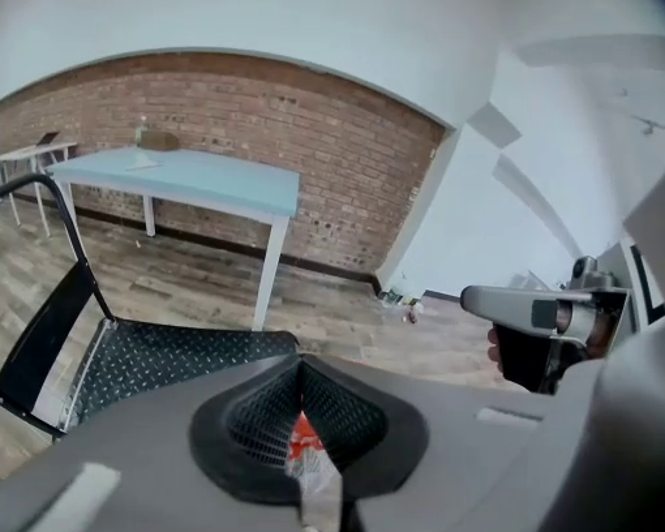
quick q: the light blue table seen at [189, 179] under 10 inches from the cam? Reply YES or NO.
NO.

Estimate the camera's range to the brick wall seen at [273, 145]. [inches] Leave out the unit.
43.5

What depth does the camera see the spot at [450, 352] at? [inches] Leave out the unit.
56.3

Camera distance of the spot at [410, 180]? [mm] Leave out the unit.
1371

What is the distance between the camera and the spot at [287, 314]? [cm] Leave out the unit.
119.0

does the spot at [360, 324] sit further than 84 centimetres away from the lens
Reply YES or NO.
YES.

